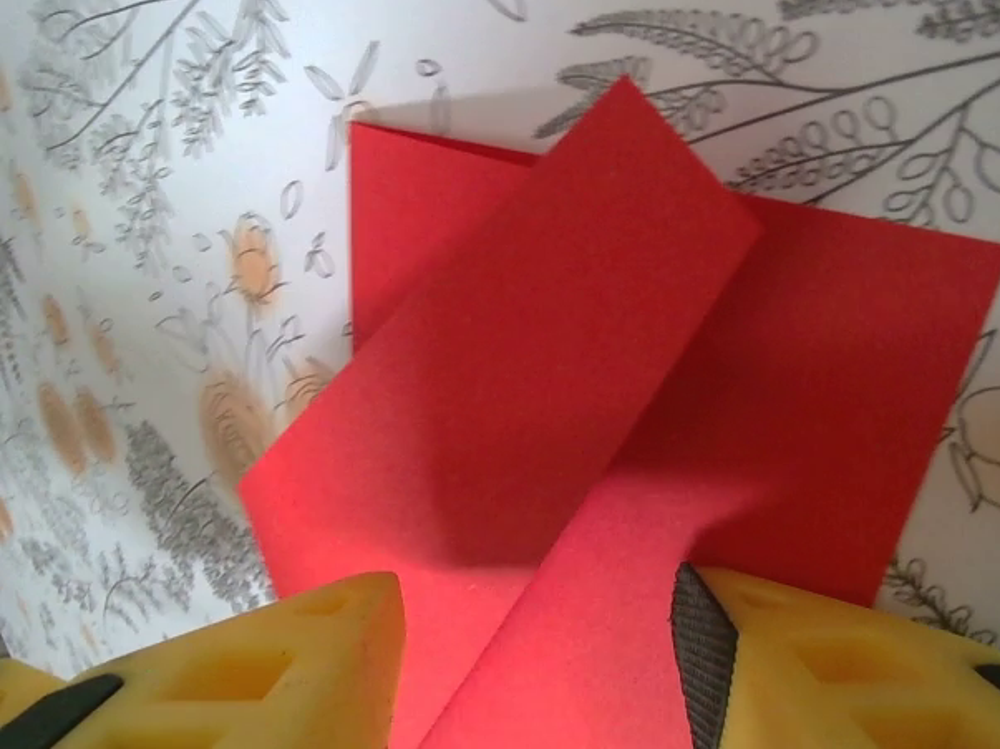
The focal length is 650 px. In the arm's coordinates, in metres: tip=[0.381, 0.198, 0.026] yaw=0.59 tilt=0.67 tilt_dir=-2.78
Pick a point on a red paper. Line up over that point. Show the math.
Red paper: pixel (448, 454)
Where the gripper would land: (587, 559)
Error right in the image: about -0.015 m
Error up in the image: about 0.019 m
Image right, in the arm's axes = (cos(yaw), sin(yaw)) = (cos(0.59), sin(0.59)) = (0.831, 0.556)
Image up, in the arm's axes = (-sin(yaw), cos(yaw)) = (-0.556, 0.831)
Move = error right * image right + error up * image up = -0.015 * (0.831, 0.556) + 0.019 * (-0.556, 0.831) = (-0.023, 0.007) m
Goal = tip + move = (0.381, 0.198) + (-0.023, 0.007) = (0.358, 0.205) m
Distance to move = sqrt((-0.023)^2 + 0.007^2) = 0.024 m
Lined up to begin with (within 0.02 m)? 0.024 >= 0.02, so no
